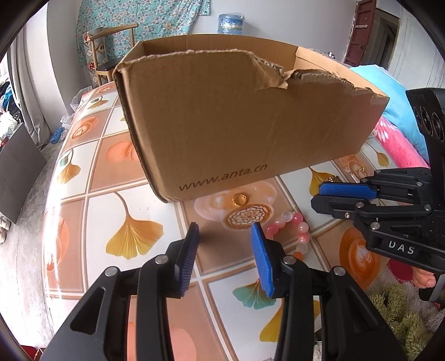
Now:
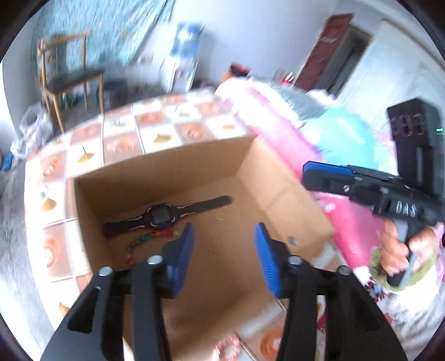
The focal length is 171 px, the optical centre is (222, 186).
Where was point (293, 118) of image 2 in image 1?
hidden
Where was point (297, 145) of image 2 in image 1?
hidden
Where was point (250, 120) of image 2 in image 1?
hidden
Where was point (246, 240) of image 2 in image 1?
hidden
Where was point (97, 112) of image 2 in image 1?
hidden
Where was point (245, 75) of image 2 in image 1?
hidden
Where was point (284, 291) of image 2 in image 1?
on the gripper
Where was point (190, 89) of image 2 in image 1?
hidden
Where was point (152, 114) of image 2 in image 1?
hidden
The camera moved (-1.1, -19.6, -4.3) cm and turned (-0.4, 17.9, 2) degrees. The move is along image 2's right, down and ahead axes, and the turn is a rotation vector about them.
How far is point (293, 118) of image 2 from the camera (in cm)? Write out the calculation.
In image 1: hidden, so can't triangulate
Depth by eye ≈ 60.6 cm
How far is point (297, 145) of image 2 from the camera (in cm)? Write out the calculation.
In image 1: hidden, so can't triangulate
Depth by eye ≈ 51.3 cm
